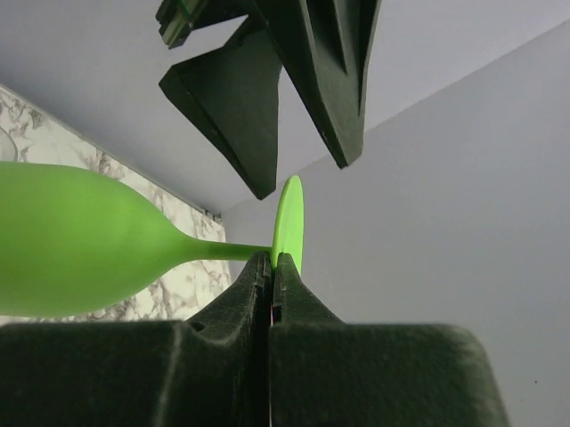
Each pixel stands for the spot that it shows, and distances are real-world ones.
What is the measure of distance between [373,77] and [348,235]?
1.064ft

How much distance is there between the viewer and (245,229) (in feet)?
2.962

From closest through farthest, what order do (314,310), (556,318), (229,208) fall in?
(314,310) < (556,318) < (229,208)

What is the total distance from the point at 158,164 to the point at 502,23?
749mm

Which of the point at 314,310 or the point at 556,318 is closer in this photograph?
the point at 314,310

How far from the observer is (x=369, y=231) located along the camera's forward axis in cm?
71.4

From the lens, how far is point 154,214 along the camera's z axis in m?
0.166

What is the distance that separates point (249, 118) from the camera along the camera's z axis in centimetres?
17.9

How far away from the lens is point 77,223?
141mm

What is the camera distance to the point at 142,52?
0.562m

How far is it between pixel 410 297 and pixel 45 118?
0.688 meters

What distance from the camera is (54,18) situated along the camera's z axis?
497mm

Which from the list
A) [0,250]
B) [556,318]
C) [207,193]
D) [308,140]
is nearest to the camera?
[0,250]

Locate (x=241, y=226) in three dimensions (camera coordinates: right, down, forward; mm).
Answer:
(-120, 27, 914)

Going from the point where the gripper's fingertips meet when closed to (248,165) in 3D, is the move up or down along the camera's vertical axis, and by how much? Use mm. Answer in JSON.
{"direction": "up", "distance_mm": 45}

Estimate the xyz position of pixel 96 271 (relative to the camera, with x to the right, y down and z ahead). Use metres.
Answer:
(-0.080, 0.023, 0.145)

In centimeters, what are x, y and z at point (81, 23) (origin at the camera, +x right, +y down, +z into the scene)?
(-30.5, -28.5, 50.9)

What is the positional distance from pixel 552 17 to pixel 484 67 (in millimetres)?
134

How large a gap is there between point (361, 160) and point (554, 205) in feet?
1.221

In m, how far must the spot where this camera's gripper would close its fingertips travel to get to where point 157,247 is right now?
0.054

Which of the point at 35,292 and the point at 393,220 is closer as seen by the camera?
the point at 35,292

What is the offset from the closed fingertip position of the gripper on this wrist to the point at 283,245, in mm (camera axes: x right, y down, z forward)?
(4, -7, 0)

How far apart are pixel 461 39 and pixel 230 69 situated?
26.34 inches

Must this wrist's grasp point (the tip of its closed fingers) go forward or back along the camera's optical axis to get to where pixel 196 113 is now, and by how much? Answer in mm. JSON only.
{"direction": "forward", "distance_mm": 20}

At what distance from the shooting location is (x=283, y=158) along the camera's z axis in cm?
83.9

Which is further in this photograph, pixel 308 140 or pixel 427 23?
pixel 308 140

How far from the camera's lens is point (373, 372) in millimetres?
30
